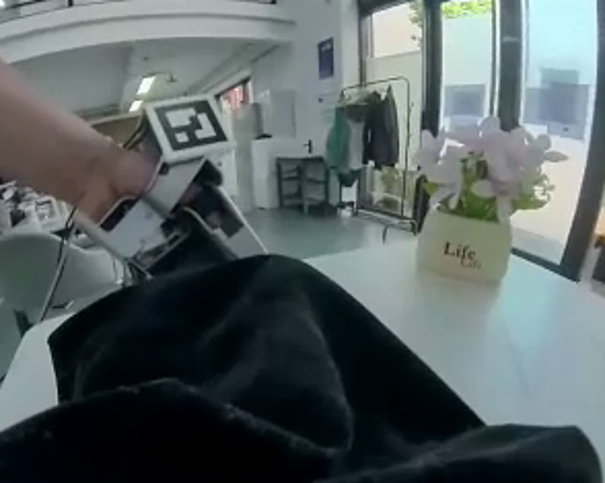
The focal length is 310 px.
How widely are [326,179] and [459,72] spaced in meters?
1.94

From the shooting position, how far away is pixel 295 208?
458.1 cm

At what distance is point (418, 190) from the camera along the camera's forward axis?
3359 mm

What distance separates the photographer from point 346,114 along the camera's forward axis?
3.42 m

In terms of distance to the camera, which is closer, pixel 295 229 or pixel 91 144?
pixel 91 144

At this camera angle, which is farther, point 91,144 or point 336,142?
point 336,142

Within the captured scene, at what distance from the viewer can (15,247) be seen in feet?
2.39

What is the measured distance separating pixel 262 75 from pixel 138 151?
5461mm

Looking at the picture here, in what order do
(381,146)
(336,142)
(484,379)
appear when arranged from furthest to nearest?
(336,142) → (381,146) → (484,379)

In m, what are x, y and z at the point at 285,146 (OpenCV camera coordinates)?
(-0.230, -1.323, 4.473)

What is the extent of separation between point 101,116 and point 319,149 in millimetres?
4115

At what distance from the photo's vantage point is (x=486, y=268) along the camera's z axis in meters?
0.37

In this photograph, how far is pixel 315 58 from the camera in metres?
3.96

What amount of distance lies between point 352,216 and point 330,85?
1.63 metres

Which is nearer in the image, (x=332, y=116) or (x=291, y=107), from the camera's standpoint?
(x=332, y=116)

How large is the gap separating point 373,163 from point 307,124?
56.90 inches

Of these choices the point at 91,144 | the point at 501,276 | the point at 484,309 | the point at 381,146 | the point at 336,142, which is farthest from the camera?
the point at 336,142

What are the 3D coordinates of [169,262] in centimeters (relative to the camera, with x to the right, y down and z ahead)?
(-12.7, 1.5, 28.6)

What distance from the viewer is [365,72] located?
3.74 m

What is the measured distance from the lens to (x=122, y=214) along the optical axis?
0.792 ft

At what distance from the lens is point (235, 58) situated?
5.09 m

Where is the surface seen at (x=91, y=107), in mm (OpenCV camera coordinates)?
(-3568, -2578, 4916)

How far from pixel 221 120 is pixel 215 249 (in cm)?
11.7
